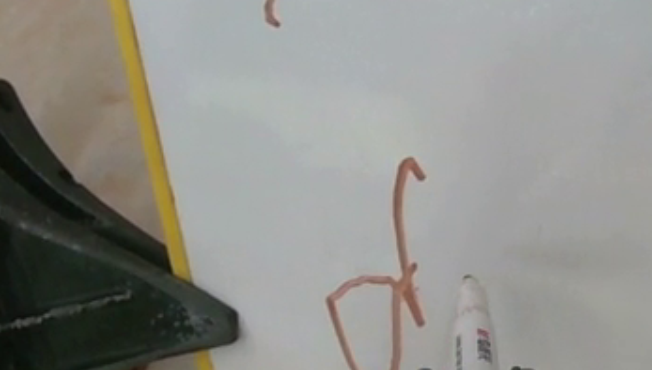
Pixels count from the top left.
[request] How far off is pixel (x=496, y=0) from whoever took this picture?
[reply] 212 mm.
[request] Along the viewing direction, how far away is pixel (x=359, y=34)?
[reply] 232 mm.
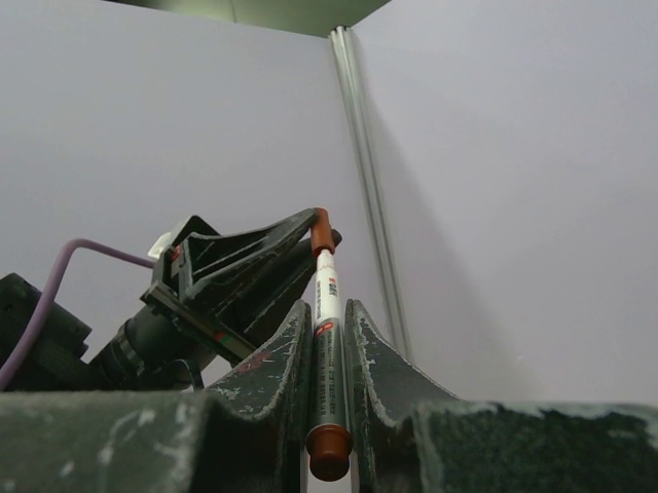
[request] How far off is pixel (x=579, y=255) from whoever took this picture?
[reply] 666 mm.
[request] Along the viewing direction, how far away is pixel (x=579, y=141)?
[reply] 644 mm.
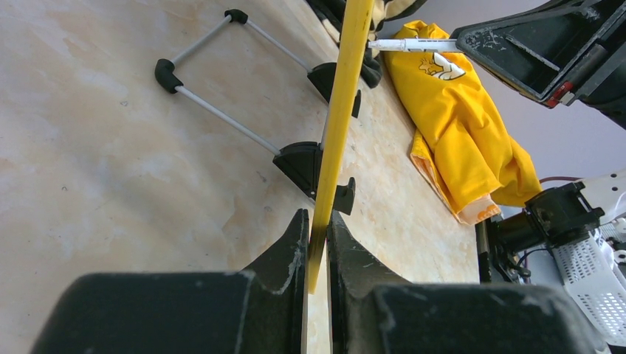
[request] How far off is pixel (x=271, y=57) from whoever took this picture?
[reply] 331 mm.
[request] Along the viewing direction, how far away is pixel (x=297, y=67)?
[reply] 363 mm.
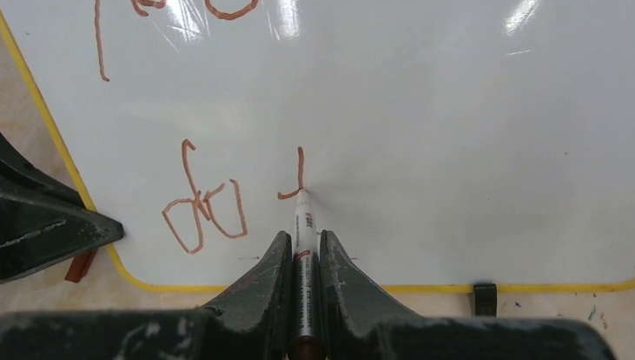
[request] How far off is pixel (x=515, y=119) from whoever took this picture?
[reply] 183 mm.
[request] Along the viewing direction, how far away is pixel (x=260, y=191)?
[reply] 227 mm.
